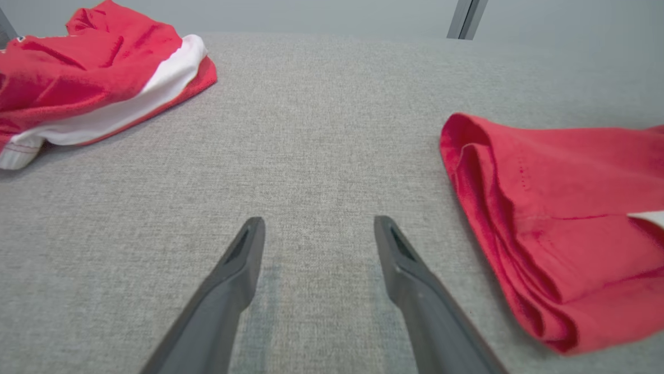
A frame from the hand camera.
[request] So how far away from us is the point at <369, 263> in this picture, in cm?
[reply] 12.6cm.
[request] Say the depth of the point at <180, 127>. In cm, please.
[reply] The camera is 18.6cm from the point at <180, 127>.
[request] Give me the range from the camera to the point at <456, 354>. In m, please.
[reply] The point at <456, 354> sits about 0.056m away.
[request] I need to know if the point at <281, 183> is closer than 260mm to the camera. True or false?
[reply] true
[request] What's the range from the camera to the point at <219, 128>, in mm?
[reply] 186mm from the camera.
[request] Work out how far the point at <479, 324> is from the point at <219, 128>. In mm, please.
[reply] Best guess: 185mm.
